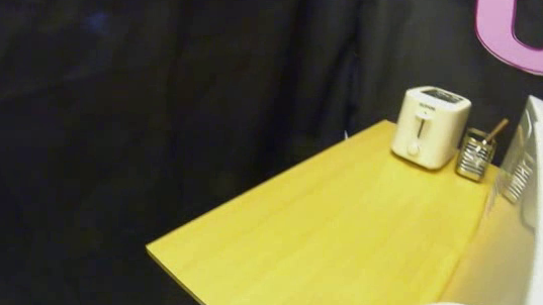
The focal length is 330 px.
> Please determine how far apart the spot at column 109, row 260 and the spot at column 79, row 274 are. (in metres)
0.075m
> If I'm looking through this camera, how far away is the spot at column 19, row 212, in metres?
0.401m
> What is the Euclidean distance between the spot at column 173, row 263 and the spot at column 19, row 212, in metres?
0.305m
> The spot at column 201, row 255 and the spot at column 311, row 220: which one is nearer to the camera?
the spot at column 201, row 255
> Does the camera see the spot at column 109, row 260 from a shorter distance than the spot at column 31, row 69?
no
